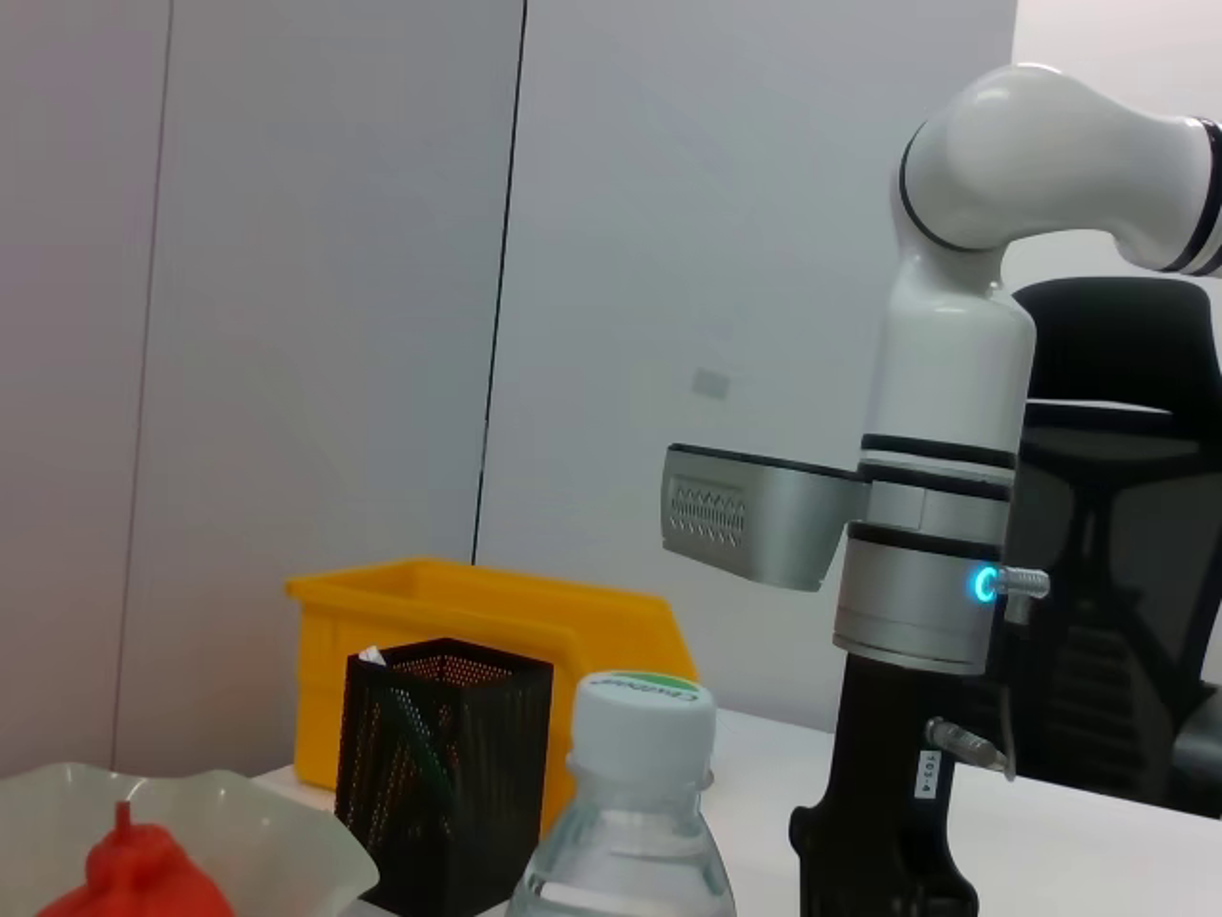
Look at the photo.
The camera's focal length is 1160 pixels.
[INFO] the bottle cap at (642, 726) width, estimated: 3.1 cm.
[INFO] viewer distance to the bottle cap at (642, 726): 24.4 cm.
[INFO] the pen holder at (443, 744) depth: 50.6 cm.
